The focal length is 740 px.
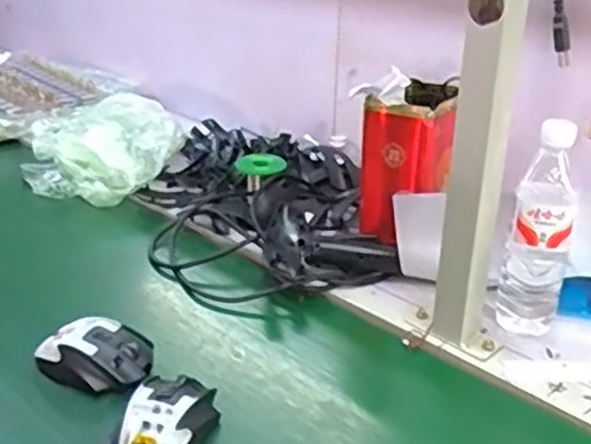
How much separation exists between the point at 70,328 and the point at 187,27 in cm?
105.0

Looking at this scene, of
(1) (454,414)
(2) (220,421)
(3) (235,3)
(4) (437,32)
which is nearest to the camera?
(2) (220,421)

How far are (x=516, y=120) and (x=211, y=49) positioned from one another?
88.3cm

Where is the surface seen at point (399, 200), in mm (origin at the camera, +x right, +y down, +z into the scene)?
(112, -23, 803)

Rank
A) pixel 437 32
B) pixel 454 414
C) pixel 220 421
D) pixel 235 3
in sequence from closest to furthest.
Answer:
1. pixel 220 421
2. pixel 454 414
3. pixel 437 32
4. pixel 235 3

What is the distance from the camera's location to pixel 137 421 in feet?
2.02

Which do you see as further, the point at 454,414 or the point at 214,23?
the point at 214,23

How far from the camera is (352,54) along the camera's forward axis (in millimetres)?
1097

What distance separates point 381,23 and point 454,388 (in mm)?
534

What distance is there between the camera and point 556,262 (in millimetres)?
753

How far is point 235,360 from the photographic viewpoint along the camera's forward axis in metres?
0.75

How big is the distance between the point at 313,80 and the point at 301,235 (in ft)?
2.13

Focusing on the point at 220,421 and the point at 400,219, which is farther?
the point at 400,219

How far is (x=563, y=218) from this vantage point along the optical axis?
2.365 feet

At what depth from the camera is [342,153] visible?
1.12 meters

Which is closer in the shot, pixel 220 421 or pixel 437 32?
pixel 220 421

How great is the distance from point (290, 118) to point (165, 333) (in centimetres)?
81.2

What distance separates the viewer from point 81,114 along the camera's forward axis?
1180 millimetres

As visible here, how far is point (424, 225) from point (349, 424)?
256mm

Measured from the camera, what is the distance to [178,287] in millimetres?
861

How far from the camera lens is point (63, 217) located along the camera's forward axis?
108.8cm

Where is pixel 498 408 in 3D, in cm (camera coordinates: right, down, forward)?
(21.8, 19.9, 79.1)

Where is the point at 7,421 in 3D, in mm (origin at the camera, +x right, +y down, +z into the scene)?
(-256, 177, 668)
